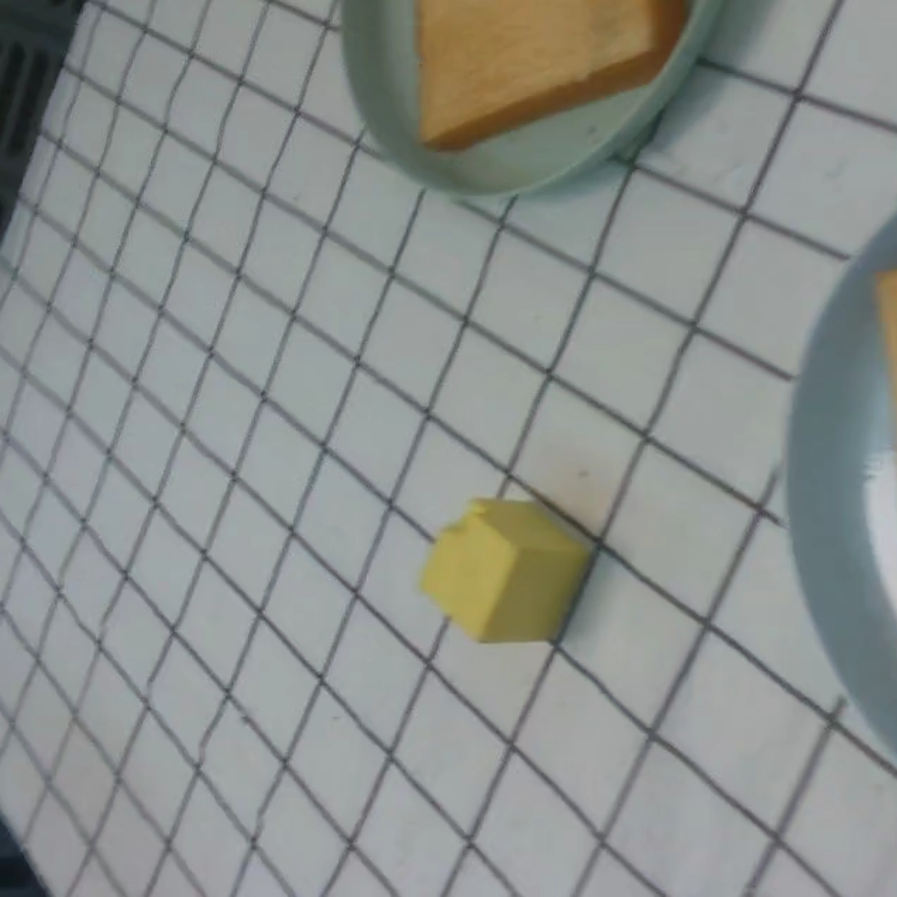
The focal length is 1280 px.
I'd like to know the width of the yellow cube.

about 5.0 centimetres

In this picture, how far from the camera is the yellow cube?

about 40.5 centimetres

